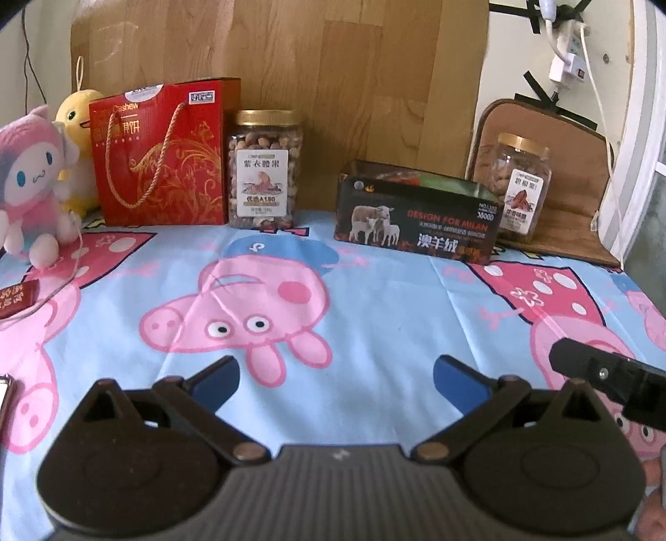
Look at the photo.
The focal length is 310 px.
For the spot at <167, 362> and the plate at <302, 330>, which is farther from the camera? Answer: I can't answer that: there isn't a plate in the photo.
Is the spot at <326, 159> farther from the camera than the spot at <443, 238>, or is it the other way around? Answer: the spot at <326, 159>
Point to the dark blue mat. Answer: I can't find the dark blue mat in this picture.
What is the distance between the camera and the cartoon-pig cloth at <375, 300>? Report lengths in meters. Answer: 0.279 m
